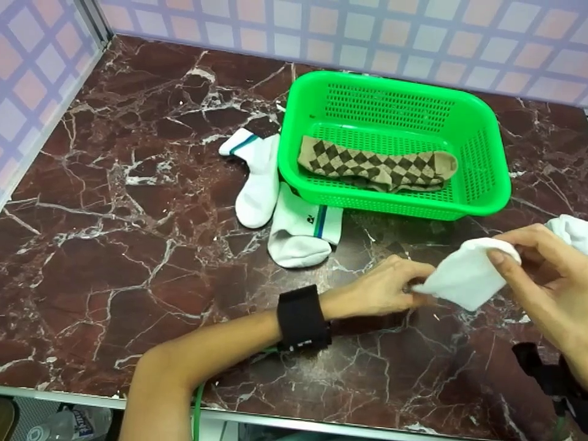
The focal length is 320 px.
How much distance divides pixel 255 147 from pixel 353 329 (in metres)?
0.36

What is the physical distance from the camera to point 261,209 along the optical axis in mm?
542

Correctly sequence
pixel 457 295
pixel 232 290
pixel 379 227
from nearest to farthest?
pixel 457 295
pixel 232 290
pixel 379 227

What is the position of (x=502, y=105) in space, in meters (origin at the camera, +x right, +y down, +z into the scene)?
(0.487, -0.268, 0.716)

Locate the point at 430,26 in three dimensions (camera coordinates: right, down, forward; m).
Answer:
(0.287, -0.407, 0.661)

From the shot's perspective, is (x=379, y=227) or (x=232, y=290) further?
(x=379, y=227)

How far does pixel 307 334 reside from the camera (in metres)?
0.37

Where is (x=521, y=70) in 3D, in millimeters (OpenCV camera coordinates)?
(522, -345, 701)

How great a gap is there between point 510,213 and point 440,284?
13.44 inches

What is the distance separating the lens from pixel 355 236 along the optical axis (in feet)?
1.80

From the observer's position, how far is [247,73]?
28.77 inches

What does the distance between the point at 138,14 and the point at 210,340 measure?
75.7 centimetres

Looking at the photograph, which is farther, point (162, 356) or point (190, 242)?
point (190, 242)

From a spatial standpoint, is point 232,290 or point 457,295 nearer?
point 457,295

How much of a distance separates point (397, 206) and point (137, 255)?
417 millimetres

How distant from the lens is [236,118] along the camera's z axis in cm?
66.7

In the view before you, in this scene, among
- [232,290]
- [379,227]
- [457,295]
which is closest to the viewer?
[457,295]

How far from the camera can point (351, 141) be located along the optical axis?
0.65 m

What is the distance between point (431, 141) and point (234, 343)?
1.760 ft

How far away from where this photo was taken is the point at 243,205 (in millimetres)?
555

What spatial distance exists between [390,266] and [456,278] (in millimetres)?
79

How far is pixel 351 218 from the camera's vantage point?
56.7 cm

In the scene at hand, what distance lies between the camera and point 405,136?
2.151 ft
